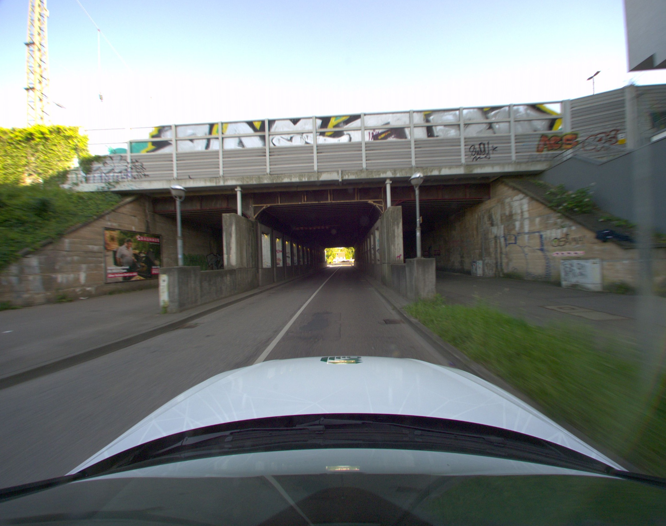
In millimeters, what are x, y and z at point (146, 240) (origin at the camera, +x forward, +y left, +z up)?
(14288, 10975, 1223)

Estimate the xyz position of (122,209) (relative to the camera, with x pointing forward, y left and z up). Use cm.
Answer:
(1287, 1110, 265)

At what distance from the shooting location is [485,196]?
46.8 ft

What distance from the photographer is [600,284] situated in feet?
27.0

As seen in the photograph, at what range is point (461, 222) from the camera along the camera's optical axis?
1797cm

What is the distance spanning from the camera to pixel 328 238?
3446 centimetres

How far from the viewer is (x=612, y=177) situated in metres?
8.94

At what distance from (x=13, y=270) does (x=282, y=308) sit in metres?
9.30

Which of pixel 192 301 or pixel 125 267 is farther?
pixel 125 267

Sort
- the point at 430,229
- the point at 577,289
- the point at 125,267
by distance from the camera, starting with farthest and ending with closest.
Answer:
the point at 430,229 > the point at 125,267 > the point at 577,289

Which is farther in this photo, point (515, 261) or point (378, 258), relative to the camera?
point (378, 258)

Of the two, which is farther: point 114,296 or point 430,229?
point 430,229

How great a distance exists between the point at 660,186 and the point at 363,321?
9.83 m

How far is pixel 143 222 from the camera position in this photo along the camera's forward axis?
14.2 m

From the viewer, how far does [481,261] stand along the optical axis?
15388mm

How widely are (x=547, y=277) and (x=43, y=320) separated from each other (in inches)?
686

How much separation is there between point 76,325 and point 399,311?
8491 millimetres

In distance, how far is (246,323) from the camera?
6552 millimetres

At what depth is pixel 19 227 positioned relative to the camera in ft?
31.1

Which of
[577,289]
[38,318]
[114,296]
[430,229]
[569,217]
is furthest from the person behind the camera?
[430,229]

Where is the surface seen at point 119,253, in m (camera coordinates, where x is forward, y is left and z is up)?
(12.53, 10.98, 0.39)

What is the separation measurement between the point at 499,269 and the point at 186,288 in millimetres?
14941

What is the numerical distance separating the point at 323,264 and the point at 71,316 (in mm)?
48097
